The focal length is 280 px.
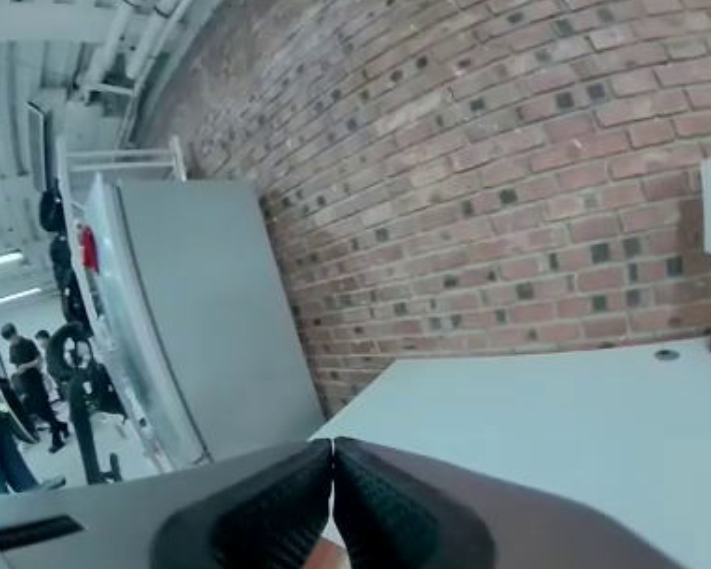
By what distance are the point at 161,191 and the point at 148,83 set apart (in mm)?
1450

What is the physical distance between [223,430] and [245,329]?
32.5 centimetres

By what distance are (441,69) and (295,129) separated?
521mm

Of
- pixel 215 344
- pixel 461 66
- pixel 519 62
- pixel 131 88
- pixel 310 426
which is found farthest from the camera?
pixel 131 88

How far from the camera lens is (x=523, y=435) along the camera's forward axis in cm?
41.4

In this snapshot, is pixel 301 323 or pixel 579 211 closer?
pixel 579 211

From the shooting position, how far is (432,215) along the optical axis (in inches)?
29.27

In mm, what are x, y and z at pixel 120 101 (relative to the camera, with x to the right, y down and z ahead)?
(-1472, -1183, 1266)

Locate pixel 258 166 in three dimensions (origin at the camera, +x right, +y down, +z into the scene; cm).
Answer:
(-38.6, -47.6, 104.7)

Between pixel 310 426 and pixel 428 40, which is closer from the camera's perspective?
pixel 428 40

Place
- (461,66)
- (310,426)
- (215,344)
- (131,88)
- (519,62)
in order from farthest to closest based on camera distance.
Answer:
(131,88) → (310,426) → (215,344) → (461,66) → (519,62)

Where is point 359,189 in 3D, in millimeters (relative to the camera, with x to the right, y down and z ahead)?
(13, -293, 841)

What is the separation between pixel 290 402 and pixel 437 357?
1.805ft

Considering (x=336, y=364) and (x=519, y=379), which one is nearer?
(x=519, y=379)

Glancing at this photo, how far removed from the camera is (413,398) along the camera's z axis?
646mm

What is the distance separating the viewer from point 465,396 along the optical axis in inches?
23.30

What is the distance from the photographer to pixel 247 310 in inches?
34.98

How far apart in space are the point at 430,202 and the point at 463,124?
0.722 ft

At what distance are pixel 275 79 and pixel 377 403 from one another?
1149 millimetres

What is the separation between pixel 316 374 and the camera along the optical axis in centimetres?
114.5

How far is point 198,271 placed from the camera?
767 mm

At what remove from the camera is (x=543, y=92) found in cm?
51.5

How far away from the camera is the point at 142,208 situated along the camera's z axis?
64.8 cm
